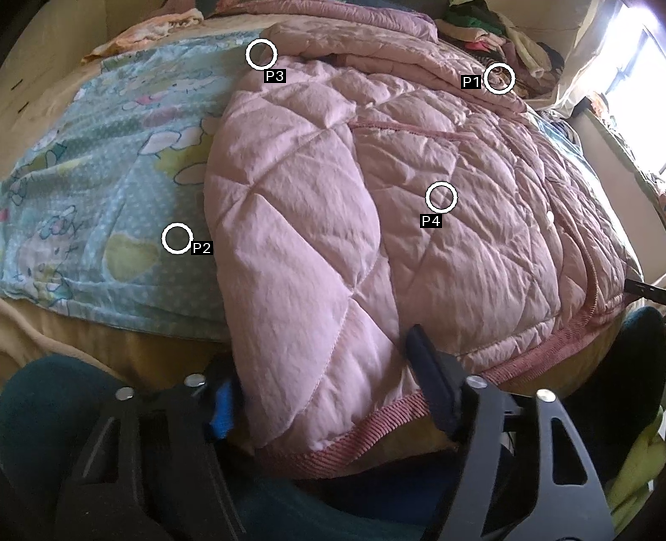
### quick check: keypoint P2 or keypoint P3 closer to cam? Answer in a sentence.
Keypoint P2 is nearer.

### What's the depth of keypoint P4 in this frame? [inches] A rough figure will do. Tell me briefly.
Roughly 6 inches.

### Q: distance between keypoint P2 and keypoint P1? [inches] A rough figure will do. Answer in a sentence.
My estimate is 23 inches.

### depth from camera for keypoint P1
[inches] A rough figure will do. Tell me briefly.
Estimated at 13 inches.

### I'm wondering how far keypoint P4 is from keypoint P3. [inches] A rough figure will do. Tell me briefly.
~15 inches

